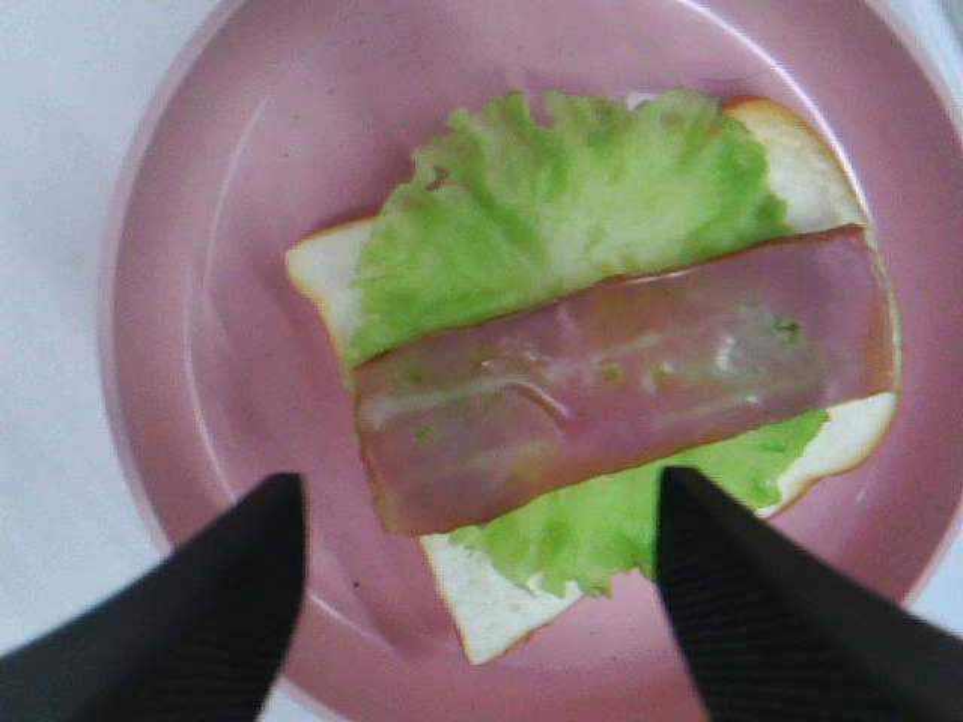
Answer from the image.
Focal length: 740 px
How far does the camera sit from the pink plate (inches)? 6.9 inches.
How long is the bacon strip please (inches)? 4.9 inches.
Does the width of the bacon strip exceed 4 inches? Nope.
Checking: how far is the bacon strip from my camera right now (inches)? 6.5 inches.
